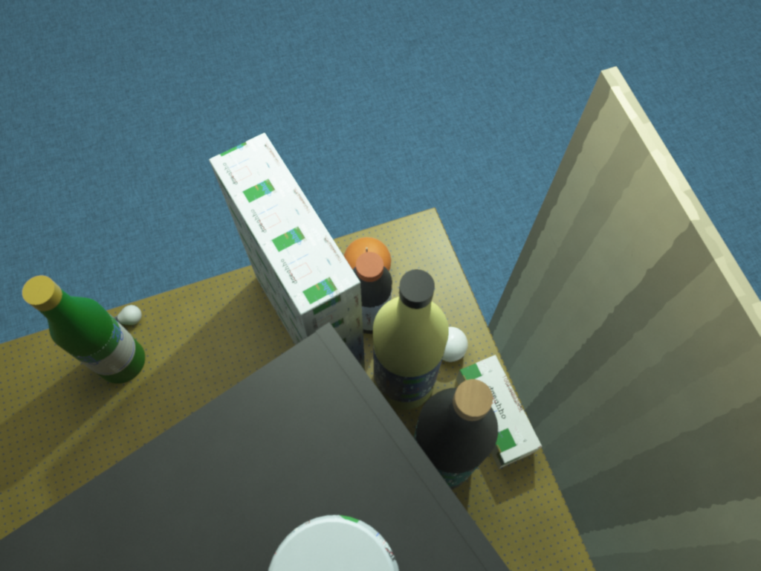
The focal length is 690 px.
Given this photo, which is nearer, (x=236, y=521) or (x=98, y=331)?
(x=236, y=521)

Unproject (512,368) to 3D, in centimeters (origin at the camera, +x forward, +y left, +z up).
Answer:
(155.2, -29.7, -18.6)

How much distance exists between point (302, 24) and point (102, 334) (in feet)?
5.051

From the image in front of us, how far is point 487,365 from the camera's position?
0.821 metres

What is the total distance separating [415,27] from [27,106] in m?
1.123

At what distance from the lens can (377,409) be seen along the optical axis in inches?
22.04

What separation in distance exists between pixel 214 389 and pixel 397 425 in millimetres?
371

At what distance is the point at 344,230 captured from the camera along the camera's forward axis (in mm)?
1772

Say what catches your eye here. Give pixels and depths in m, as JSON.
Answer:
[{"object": "bottle", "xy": [372, 287], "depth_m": 0.764}]

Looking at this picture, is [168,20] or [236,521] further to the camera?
[168,20]

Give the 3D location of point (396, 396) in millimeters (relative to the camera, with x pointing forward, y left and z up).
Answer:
(790, -18, -127)

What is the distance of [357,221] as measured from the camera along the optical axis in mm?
1783

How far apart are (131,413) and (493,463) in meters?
0.442

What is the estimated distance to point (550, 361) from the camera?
129.7 centimetres

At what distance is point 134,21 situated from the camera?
203.9 centimetres

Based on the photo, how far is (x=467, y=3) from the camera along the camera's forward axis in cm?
207.4

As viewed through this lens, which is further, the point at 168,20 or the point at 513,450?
the point at 168,20

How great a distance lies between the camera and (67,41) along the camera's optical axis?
200.9cm
